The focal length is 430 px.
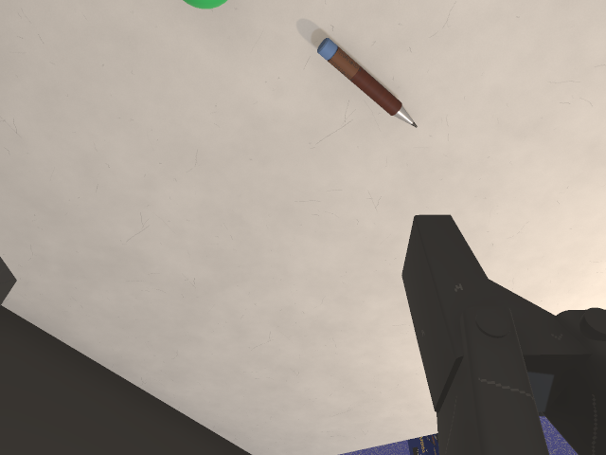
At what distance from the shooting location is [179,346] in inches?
22.40

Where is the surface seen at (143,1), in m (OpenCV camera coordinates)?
(-0.109, -0.154, 0.291)

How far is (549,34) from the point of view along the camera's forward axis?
302 millimetres

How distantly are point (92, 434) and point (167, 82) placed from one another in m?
0.471

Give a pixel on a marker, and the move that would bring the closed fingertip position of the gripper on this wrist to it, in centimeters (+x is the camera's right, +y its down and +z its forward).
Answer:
[363,80], offset (6.5, -11.3, 22.5)

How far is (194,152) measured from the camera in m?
0.370

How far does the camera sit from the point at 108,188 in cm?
39.6

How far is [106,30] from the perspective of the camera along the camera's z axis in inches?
11.97

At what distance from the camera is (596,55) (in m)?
0.311

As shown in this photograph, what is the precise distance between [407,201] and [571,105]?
0.489ft

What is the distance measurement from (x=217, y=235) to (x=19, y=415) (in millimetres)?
317

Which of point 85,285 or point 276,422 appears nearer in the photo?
point 85,285

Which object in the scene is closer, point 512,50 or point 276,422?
point 512,50

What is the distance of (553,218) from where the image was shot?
1.356ft

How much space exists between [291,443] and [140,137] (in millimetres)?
630

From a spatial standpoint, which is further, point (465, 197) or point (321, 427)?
point (321, 427)

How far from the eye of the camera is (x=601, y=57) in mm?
312

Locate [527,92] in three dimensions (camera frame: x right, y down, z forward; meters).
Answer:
(0.174, -0.104, 0.330)
